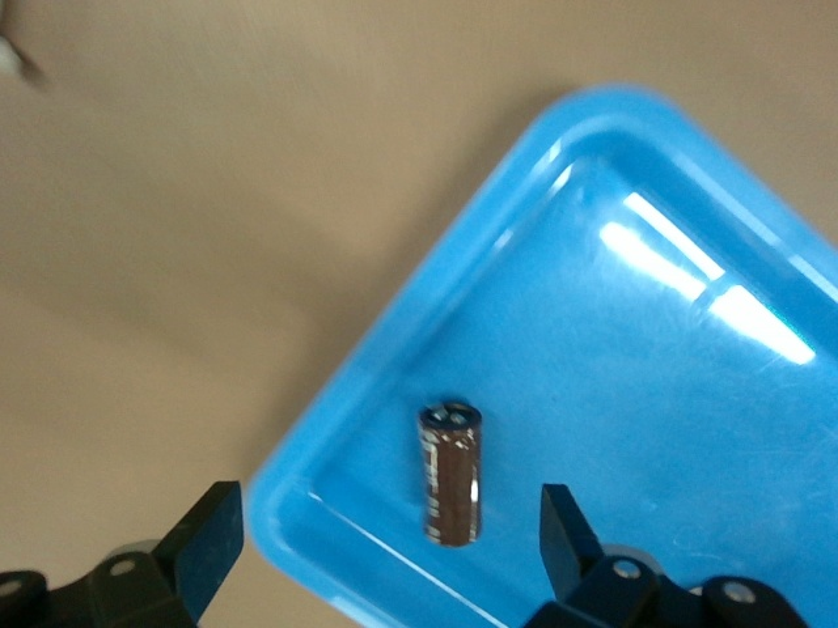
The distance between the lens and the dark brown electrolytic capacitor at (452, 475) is 22 cm.
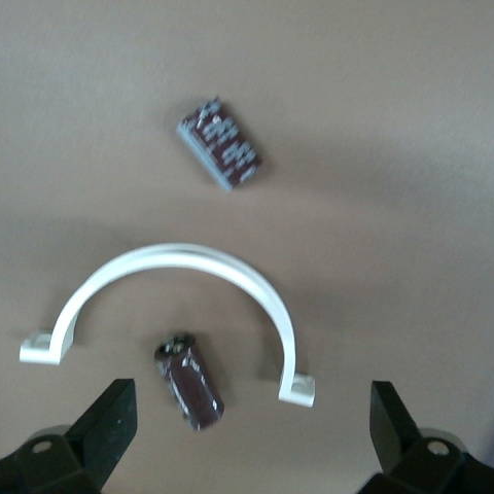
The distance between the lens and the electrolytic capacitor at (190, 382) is 27 cm.
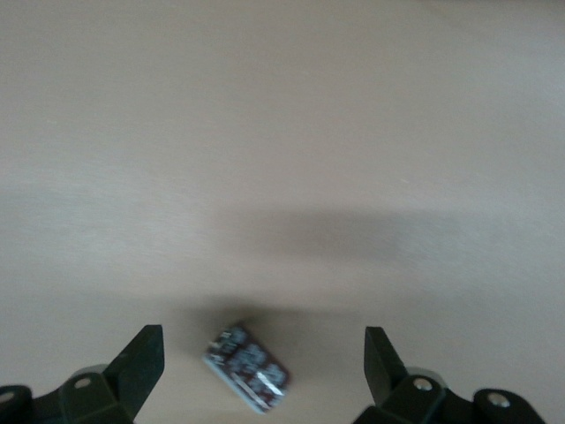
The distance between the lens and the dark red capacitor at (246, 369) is 19 cm.
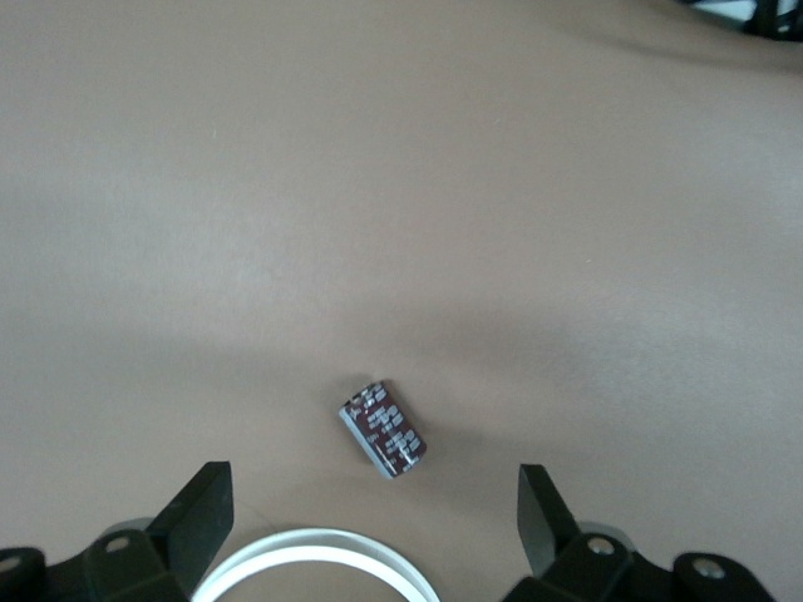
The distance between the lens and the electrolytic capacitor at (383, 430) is 26 cm.
